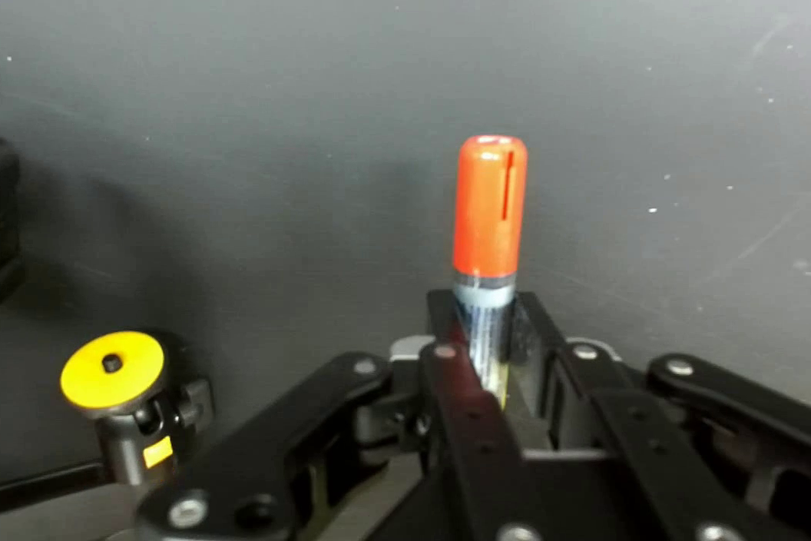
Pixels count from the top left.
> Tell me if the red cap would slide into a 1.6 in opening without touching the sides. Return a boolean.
True
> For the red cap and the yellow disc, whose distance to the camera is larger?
It's the yellow disc.
